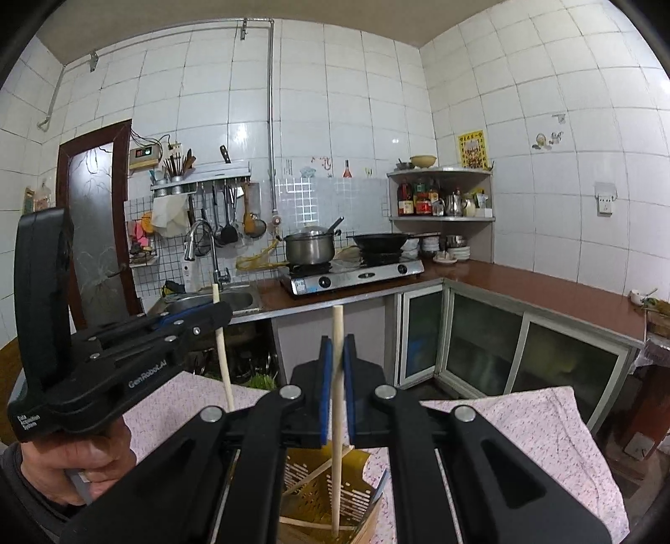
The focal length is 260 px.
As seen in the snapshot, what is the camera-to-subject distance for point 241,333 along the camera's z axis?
3.511ft

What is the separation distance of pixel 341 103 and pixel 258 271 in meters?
1.29

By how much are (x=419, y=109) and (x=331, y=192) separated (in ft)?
3.71

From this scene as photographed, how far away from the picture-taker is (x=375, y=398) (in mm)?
72

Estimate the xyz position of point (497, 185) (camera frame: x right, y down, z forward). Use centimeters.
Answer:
(109.9, -61.2, 143.0)

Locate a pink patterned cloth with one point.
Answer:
(544, 427)

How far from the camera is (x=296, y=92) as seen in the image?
139.2cm

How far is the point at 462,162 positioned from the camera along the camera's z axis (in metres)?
1.67

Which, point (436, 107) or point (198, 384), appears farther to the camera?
point (436, 107)

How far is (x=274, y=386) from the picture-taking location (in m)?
1.15

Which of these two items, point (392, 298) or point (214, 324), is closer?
point (214, 324)

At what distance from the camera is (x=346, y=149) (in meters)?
1.60

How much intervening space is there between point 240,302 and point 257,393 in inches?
26.72

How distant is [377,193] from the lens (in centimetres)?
175.3

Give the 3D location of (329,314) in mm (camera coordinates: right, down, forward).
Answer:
(-29, 180, 1182)

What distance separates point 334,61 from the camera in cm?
142.2

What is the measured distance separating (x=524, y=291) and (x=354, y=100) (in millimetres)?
1633
